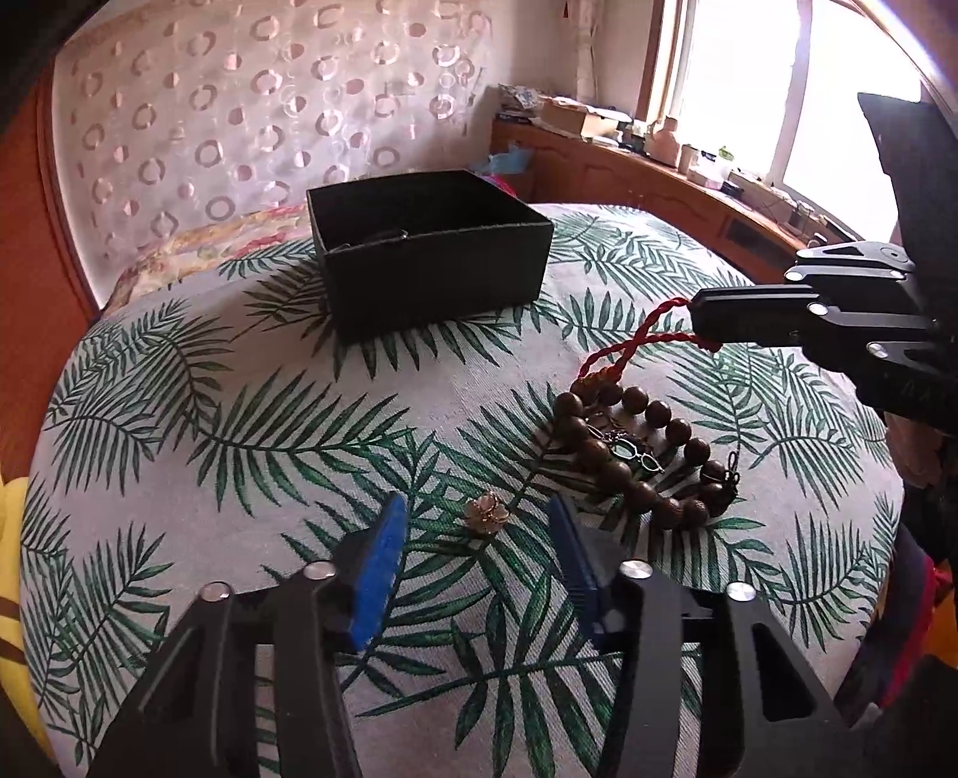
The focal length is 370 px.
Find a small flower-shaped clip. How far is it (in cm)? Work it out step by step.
Pixel: (487, 514)
Edge pixels: (469, 528), (501, 503)
Span in the image = √((501 - 469)² + (528 - 503)²) = 41 px
True span ≈ 1.5 cm
Depth = focal length · true span / span in the image = 370 · 1.5 / 41 = 13.5 cm
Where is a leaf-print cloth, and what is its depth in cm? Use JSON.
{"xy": [214, 438], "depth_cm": 14.2}
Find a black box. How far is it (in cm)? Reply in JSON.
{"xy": [414, 249], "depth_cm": 16.3}
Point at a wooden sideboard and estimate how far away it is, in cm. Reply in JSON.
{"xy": [573, 171], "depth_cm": 143.1}
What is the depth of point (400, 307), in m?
0.186
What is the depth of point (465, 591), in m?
0.115
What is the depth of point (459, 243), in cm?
17.1
